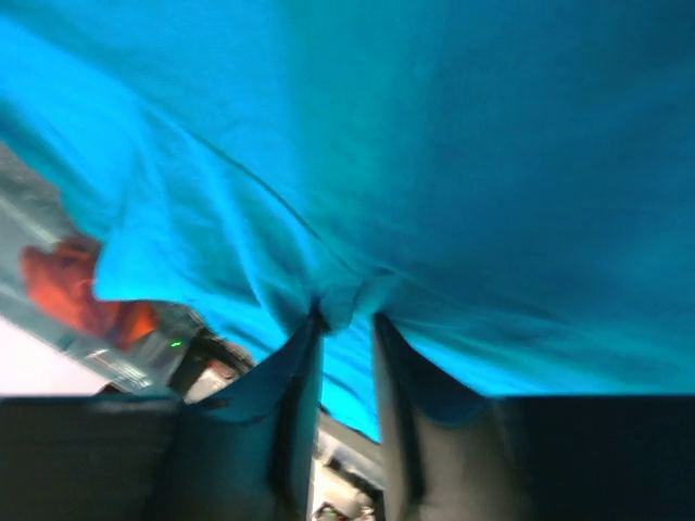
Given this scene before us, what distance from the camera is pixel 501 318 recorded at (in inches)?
4.10

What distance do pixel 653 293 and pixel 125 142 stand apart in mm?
151

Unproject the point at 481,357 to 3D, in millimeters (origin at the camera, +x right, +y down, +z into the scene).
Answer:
(38, 27, 126)

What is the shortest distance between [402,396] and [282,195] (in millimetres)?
57

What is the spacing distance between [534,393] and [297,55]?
11.5cm

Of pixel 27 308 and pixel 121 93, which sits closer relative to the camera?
pixel 121 93

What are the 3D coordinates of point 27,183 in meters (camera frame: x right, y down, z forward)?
(-0.267, -0.067, 0.347)

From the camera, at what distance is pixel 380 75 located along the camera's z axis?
0.07 metres

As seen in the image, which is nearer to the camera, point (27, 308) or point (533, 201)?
point (533, 201)

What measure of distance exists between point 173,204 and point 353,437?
1.274ft

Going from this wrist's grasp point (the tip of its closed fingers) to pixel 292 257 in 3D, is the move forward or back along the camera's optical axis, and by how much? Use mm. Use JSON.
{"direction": "back", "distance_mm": 23}

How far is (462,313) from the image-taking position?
111 mm

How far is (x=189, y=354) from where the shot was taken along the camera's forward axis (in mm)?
548

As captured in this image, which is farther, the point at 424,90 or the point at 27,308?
the point at 27,308

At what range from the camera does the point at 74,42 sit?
103 mm

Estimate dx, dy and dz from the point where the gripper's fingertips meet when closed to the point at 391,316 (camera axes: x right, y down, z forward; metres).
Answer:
(0.014, -0.004, -0.018)

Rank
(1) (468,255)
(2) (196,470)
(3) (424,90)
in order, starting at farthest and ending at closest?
(1) (468,255) > (3) (424,90) > (2) (196,470)

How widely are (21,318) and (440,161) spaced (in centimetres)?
32.8

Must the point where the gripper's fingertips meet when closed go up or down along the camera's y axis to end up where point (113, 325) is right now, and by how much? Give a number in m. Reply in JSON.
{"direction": "down", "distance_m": 0.041}

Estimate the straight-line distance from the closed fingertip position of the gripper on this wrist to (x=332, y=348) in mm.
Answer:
60

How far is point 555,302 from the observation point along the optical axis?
0.09 m

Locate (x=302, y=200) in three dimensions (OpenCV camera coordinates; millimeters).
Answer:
(-12, -16, 105)

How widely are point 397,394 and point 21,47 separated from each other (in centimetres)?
14.1

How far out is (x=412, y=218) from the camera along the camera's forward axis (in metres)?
0.09

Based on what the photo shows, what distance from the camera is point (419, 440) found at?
61mm

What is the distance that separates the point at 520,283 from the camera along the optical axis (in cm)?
9.1

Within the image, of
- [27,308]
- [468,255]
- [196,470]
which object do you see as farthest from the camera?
[27,308]
